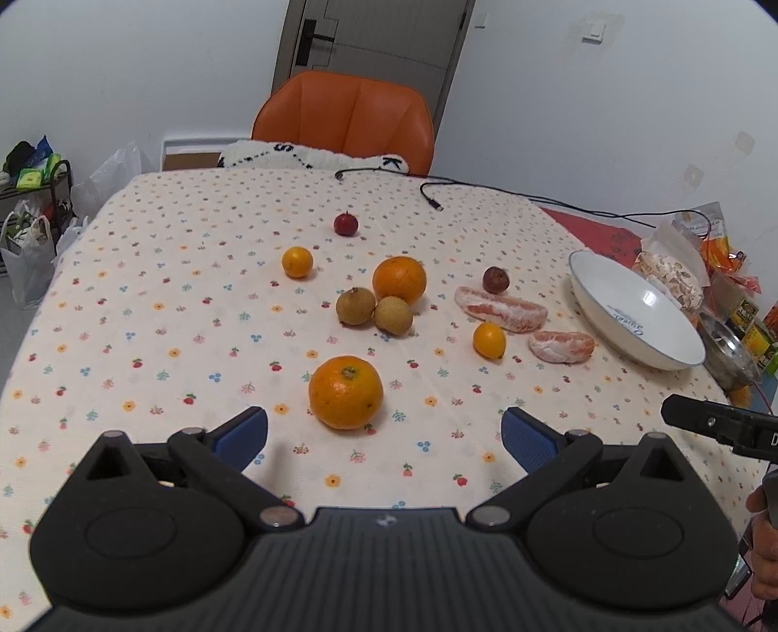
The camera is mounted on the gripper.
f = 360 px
Compared with the large orange located at [401, 277], does the small orange located at [344, 389] have more room between it and the photo's bottom edge?
No

Under the rule 'ignore the large orange located at [401, 277] unless it is the farther of it and the small orange located at [344, 389] from the lens', is the large orange located at [401, 277] ignored?
No

